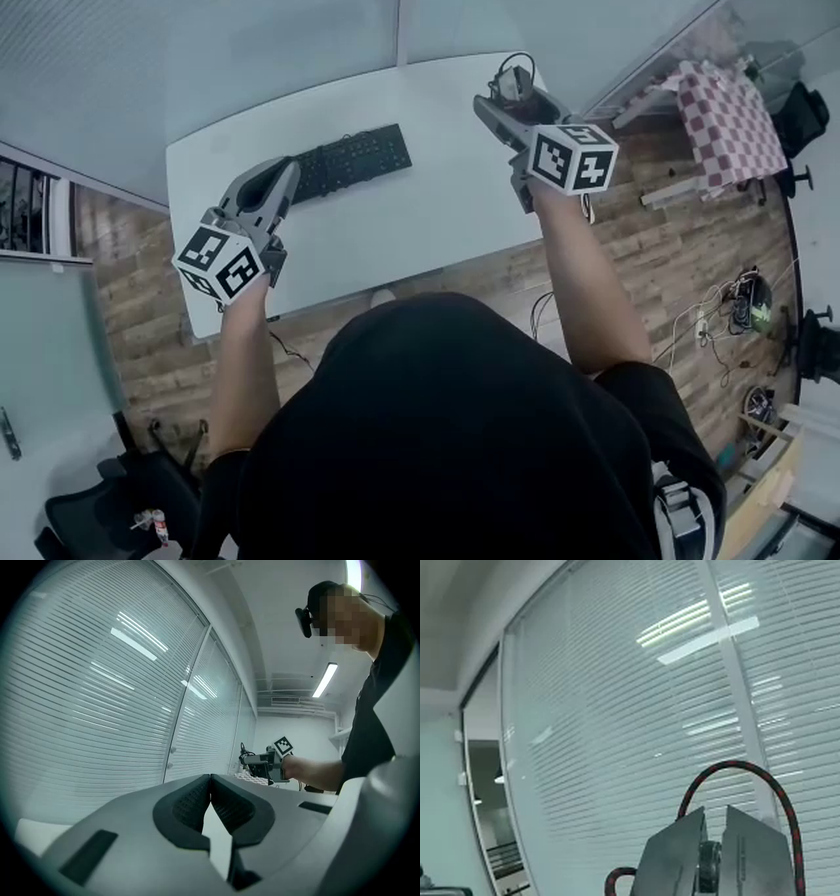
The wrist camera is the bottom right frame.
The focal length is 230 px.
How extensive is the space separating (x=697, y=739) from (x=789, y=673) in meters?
0.285

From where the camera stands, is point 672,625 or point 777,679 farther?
point 672,625

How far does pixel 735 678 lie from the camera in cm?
52.9

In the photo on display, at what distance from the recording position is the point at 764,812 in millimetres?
429

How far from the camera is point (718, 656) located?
22.65 inches

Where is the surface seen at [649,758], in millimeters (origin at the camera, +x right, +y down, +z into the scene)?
(52, 88, 662)

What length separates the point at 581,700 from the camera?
0.885 meters

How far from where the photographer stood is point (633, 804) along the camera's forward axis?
0.673 meters

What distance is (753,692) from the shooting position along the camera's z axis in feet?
1.626

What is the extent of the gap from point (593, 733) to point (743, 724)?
50.7 cm

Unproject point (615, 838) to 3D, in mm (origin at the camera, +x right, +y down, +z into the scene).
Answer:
(-62, 354, 704)

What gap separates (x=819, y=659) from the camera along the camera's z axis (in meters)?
0.411

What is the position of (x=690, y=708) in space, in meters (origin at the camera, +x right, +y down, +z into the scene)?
(0.158, -0.054, 0.601)

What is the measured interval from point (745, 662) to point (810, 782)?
335 mm

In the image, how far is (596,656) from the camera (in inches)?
34.31

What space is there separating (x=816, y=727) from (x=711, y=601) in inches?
17.94

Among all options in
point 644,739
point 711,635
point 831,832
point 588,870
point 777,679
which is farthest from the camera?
point 588,870

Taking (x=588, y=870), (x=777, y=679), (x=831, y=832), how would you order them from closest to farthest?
1. (x=831, y=832)
2. (x=777, y=679)
3. (x=588, y=870)

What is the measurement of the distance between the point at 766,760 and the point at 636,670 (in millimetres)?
475

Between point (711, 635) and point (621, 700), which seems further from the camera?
point (621, 700)

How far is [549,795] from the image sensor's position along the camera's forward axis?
0.953 meters

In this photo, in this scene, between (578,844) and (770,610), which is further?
(578,844)

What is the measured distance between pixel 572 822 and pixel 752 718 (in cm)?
73.5
